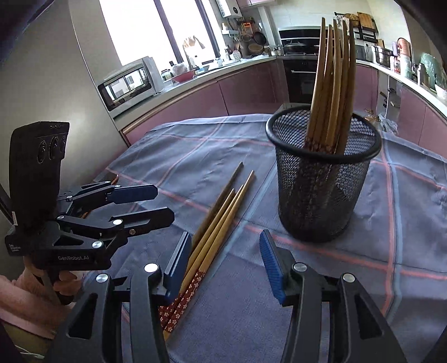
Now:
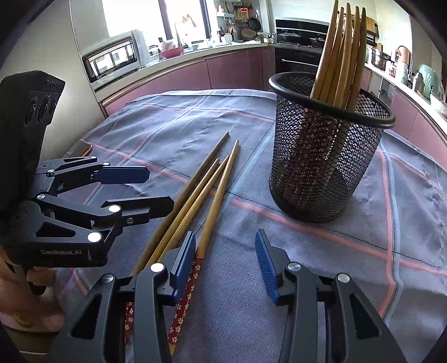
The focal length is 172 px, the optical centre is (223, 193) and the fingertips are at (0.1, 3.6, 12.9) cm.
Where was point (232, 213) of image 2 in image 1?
[246, 237]
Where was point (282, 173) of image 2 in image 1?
[287, 200]
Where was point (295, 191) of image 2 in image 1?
[299, 216]
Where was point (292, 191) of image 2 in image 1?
[296, 216]
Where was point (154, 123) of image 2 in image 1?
[174, 154]
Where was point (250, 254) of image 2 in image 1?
[261, 272]
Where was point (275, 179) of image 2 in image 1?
[282, 206]
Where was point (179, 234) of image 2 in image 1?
[202, 257]
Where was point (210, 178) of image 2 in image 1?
[227, 207]
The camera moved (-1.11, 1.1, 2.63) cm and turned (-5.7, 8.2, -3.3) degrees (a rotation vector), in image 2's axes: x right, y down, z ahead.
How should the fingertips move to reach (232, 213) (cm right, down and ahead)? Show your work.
Match in image 1: (246, 237)
Lens distortion: small
Corrected for the turn = (246, 237) rotated by (5.7, -8.2, 3.3) degrees = (219, 219)
Disparity in x = 219 − 232 = -13 px
Pixels from centre = 219 − 223 = -4 px
Depth = (focal length × move right − pixels from centre × move ahead) ÷ disparity = (172 × (-1.11) − (-4) × 2.63) ÷ (-13) = (-190.92 − (-10.52)) ÷ (-13) = -180.4 ÷ (-13) = 13.9 cm
Right of the camera = (x − centre x) × depth ÷ focal length = (232 − 223) × 13.9 ÷ 172 = 0.7 cm
Down from the camera = (y − centre y) × depth ÷ focal length = (213 − 193) × 13.9 ÷ 172 = 1.6 cm
From the fingertips = (right, down, depth) − fingertips = (0.7, 1.6, 13.9) − (0.1, 3.6, 12.9) = (0.6, -2.0, 1.0) cm
Between the fingers? maybe
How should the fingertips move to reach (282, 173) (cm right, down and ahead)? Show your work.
Match in image 1: (287, 200)
Lens distortion: small
Corrected for the turn = (287, 200) rotated by (5.7, -8.2, 3.3) degrees = (260, 186)
Disparity in x = 260 − 282 = -22 px
Pixels from centre = 260 − 223 = 37 px
Depth = (focal length × move right − pixels from centre × move ahead) ÷ disparity = (172 × (-1.11) − 37 × 2.63) ÷ (-22) = (-190.92 − 97.31) ÷ (-22) = -288.23 ÷ (-22) = 13.1 cm
Right of the camera ≈ 4.7 cm
Down from the camera ≈ -1.6 cm
From the fingertips = (right, down, depth) − fingertips = (4.7, -1.6, 13.1) − (0.1, 3.6, 12.9) = (4.6, -5.2, 0.2) cm
Between the fingers? no
